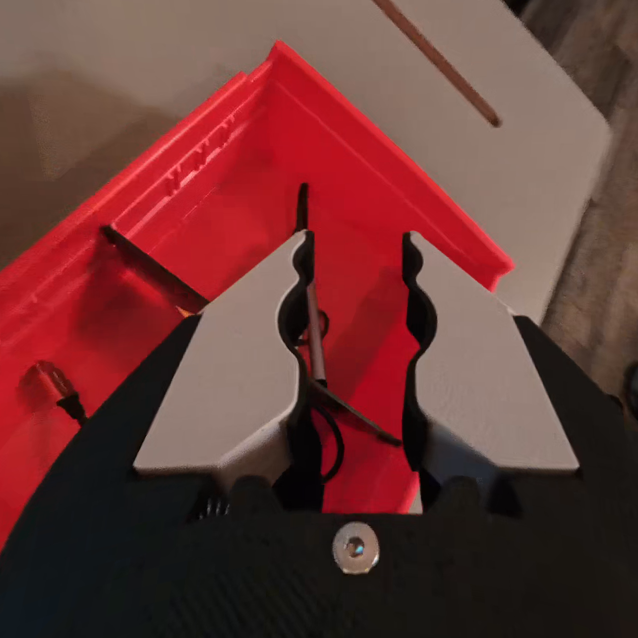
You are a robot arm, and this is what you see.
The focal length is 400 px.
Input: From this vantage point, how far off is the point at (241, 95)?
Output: 22 centimetres
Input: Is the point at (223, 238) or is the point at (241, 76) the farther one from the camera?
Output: The point at (223, 238)
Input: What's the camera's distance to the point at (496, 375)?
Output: 8 centimetres
